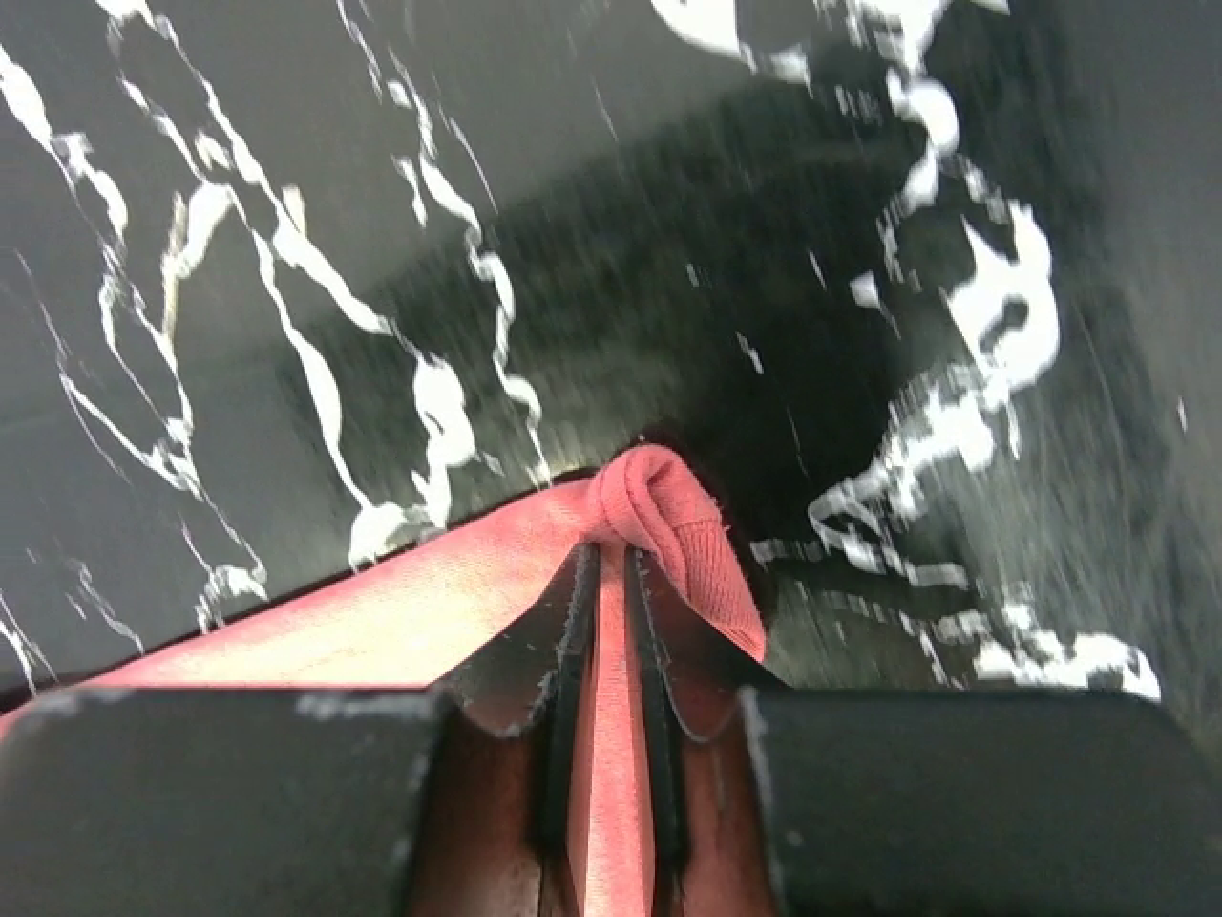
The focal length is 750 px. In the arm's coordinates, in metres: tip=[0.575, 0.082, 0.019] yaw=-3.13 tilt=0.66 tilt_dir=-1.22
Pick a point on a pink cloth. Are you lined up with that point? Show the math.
Pink cloth: at (396, 625)
Going straight down, the gripper lands at: (609, 564)
Error right in the image: about -0.051 m
Error up in the image: about -0.021 m
Image right, in the arm's axes = (cos(yaw), sin(yaw)) = (cos(-3.13), sin(-3.13)) = (-1.000, -0.012)
Image up, in the arm's axes = (-sin(yaw), cos(yaw)) = (0.012, -1.000)
Move = error right * image right + error up * image up = -0.051 * (-1.000, -0.012) + (-0.021) * (0.012, -1.000) = (0.051, 0.022) m
New position = tip + move = (0.575, 0.082) + (0.051, 0.022) = (0.626, 0.104) m
Distance to move = sqrt(0.051^2 + 0.022^2) = 0.056 m
Lined up (within 0.02 m)? 0.056 >= 0.02, so no
